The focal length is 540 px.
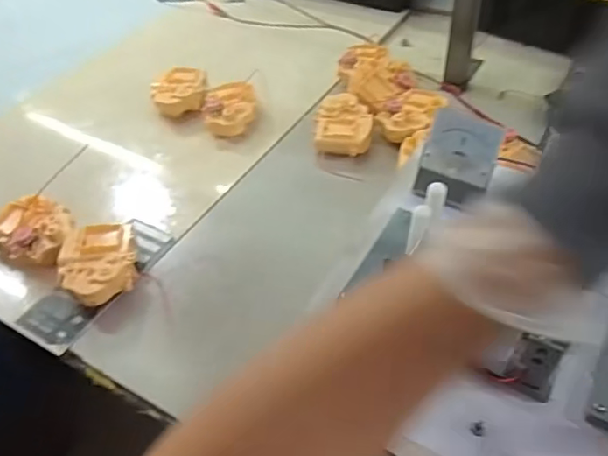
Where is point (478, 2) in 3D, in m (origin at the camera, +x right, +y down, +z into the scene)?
(0.234, -0.303, 0.725)

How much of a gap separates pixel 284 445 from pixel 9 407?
100.3cm

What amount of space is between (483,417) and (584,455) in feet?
0.216

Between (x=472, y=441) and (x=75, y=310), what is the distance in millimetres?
390

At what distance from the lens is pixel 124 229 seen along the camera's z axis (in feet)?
1.903

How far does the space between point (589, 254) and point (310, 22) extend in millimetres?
875

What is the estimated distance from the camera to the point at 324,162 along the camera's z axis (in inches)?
26.99

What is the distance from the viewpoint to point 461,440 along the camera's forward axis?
0.355 m

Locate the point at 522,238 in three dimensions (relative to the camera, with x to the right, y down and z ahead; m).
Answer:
(0.077, 0.004, 0.189)

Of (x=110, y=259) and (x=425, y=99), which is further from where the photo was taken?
(x=425, y=99)

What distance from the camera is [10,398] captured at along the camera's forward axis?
1034mm

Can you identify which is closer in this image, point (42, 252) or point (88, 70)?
point (42, 252)

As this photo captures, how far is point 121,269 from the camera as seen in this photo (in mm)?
531

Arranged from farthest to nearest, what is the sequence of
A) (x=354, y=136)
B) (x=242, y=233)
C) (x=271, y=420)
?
(x=354, y=136)
(x=242, y=233)
(x=271, y=420)

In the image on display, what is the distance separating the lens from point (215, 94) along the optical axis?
2.484 feet

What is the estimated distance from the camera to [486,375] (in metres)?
0.379

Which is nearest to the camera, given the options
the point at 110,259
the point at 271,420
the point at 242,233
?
the point at 271,420

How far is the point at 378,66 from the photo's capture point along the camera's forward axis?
2.482 feet

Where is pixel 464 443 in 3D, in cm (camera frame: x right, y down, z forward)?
(10.6, 14.2, 35.4)

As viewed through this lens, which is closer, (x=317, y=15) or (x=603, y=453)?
(x=603, y=453)

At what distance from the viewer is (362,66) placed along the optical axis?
753 mm

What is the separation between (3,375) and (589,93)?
110.6 centimetres

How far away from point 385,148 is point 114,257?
34.8cm
